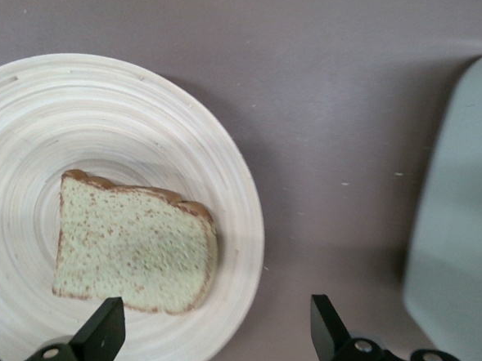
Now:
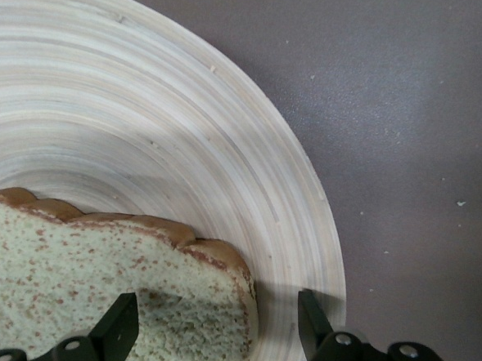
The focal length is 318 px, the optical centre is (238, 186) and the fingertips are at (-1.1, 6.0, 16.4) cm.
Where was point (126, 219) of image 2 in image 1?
[142, 188]
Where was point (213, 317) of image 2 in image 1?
[190, 244]
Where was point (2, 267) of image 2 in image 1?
[69, 215]
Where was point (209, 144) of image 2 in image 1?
[189, 146]
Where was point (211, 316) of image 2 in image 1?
[189, 243]
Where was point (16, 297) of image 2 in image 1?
[76, 234]
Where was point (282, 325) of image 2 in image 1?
[231, 251]
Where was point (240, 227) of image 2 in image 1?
[207, 194]
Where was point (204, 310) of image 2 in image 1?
[185, 240]
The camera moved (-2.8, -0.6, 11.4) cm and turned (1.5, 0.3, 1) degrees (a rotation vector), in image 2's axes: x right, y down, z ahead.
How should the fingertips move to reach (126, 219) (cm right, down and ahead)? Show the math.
Match in image 1: (142, 188)
Lens distortion: small
Without the rotation = (142, 188) rotated by (-1.5, -0.3, -1) degrees = (140, 198)
Parallax in y = 198 - 219 = -21 px
Pixels from centre = 198 - 186 = 12 px
Depth = (focal length · move down - pixels from centre · move ahead) / parallax = (318 · (-0.6) - 12 · 11.4) / (-21) = (-190.8 - 136.8) / (-21) = -327.6 / (-21) = 15.6 cm
Right of the camera = (x - centre x) · depth / focal length = (126 - 238) · 15.6 / 318 = -5.5 cm
Down from the camera = (y - centre y) · depth / focal length = (219 - 186) · 15.6 / 318 = 1.6 cm
From the fingertips = (right, down, depth) - fingertips = (-5.5, 1.6, 15.6) - (-1.1, 6.0, 16.4) = (-4.4, -4.4, -0.8) cm
Between the fingers? no
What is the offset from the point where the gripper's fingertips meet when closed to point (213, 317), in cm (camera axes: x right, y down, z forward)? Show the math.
Match in image 1: (190, 244)
Lens distortion: small
Without the rotation = (190, 244) rotated by (-1.5, -0.3, -1) degrees = (189, 254)
Parallax in y = 254 - 317 = -63 px
Pixels from centre = 254 - 186 = 68 px
Depth = (focal length · move down - pixels from centre · move ahead) / parallax = (318 · (-0.6) - 68 · 11.4) / (-63) = (-190.8 - 775.2) / (-63) = -966 / (-63) = 15.3 cm
Right of the camera = (x - centre x) · depth / focal length = (213 - 238) · 15.3 / 318 = -1.2 cm
Down from the camera = (y - centre y) · depth / focal length = (317 - 186) · 15.3 / 318 = 6.3 cm
From the fingertips = (right, down, depth) - fingertips = (-1.2, 6.3, 15.3) - (-1.1, 6.0, 16.4) = (-0.1, 0.3, -1.1) cm
Between the fingers? yes
